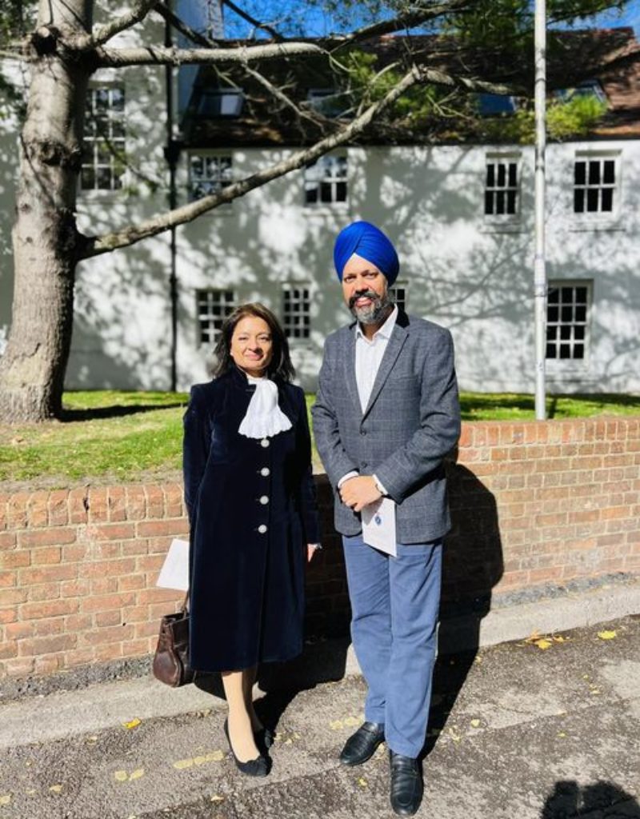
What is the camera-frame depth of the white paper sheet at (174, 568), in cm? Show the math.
Edges: (178, 538), (171, 590)
Real size parallel to the image plane ≈ 23.6 cm
Size in the image = sqrt((178 - 171)^2 + (590 - 538)^2) = 52 px
Focal length ≈ 680 px
Depth = focal length * real size / size in the image = 680 * 23.6 / 52 = 308.6 cm
